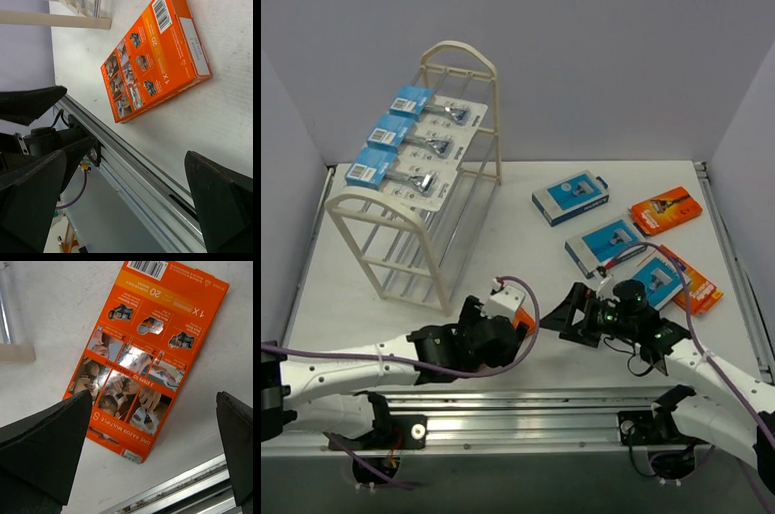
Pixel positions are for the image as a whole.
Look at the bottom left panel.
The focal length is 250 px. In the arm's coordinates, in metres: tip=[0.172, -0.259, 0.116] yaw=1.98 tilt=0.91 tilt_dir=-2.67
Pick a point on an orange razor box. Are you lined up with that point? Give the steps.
Orange razor box: at (148, 346)
Where the gripper would land if it went straight down: (165, 388)
Offset right in the picture ≈ -0.014 m
Offset up in the picture ≈ 0.038 m
Picture right, in the arm's axes = (cos(yaw), sin(yaw)) = (cos(1.98), sin(1.98)) = (-0.398, 0.917)
Picture up, in the arm's axes = (-sin(yaw), cos(yaw)) = (-0.917, -0.398)
Move = offset right · picture right + offset up · picture up = -0.014 · (-0.398, 0.917) + 0.038 · (-0.917, -0.398) = (-0.029, -0.028) m
Target = tip + move = (0.172, -0.259) + (-0.029, -0.028) = (0.143, -0.287) m
Distance to move = √((-0.029)² + (-0.028)²) = 0.040 m
Lined up (within 0.02 m)? 0.040 ≥ 0.02, so no
